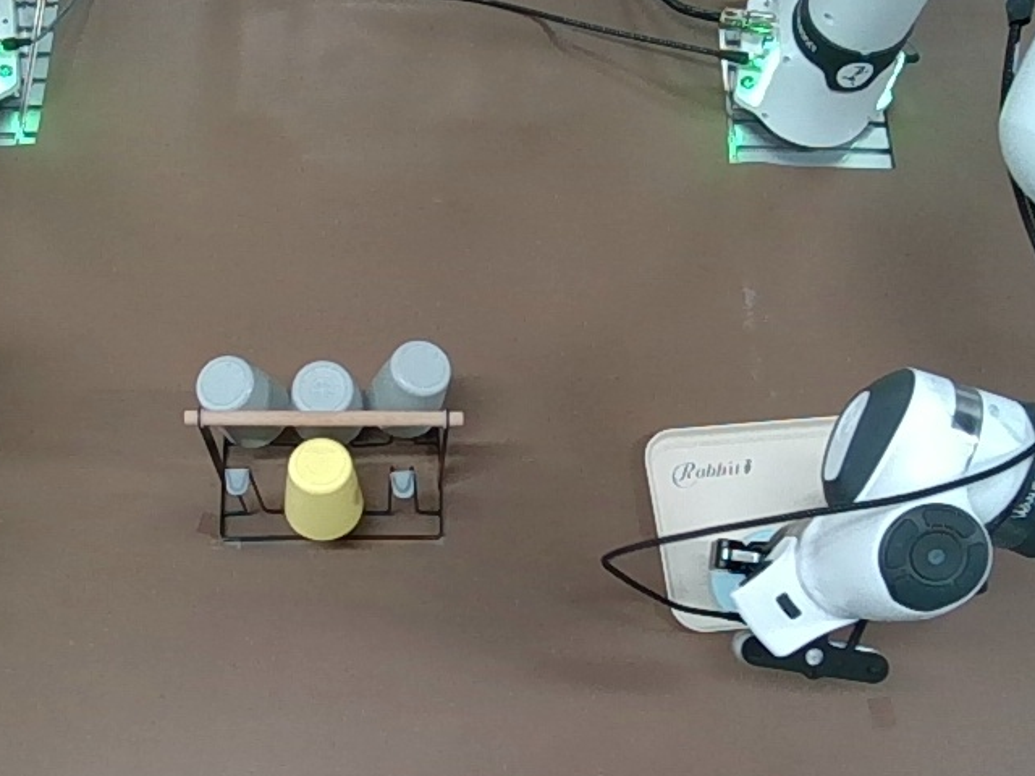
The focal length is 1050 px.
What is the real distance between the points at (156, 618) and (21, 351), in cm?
35.0
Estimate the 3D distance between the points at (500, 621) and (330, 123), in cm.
63.2
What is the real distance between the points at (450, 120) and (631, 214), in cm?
24.5
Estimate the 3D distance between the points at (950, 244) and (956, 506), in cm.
69.0
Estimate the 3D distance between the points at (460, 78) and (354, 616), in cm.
67.9
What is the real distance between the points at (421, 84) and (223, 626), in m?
0.70
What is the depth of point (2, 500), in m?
1.12
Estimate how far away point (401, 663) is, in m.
1.07
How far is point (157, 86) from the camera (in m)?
1.29
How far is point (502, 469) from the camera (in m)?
1.13
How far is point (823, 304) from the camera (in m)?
1.19
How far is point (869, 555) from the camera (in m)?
0.68
